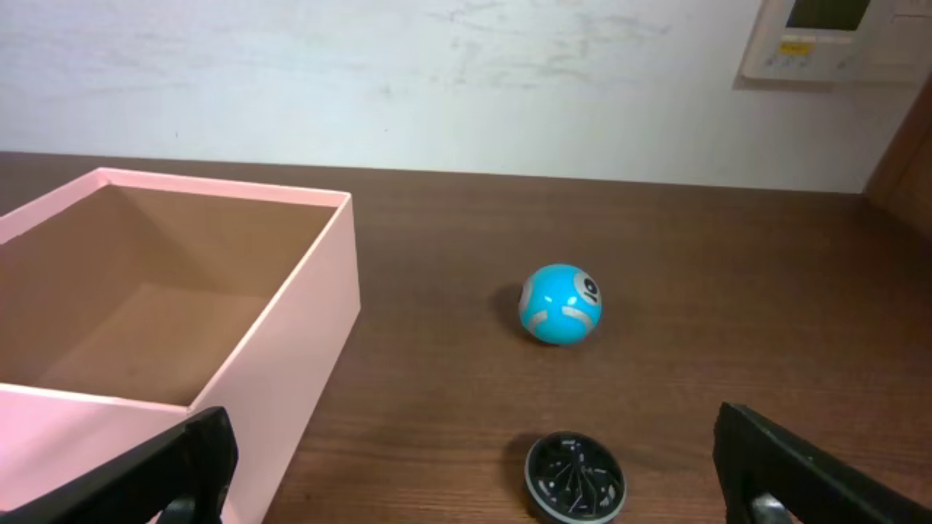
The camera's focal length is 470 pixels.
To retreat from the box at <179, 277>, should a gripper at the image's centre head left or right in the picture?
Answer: Right
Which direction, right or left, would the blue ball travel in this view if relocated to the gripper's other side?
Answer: Left
